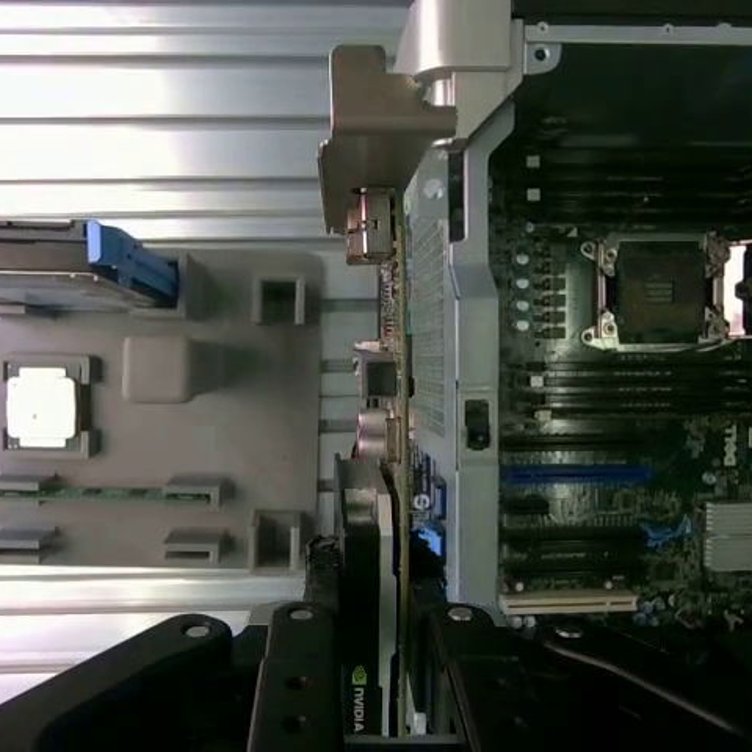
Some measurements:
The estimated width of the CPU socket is 8.3 cm.
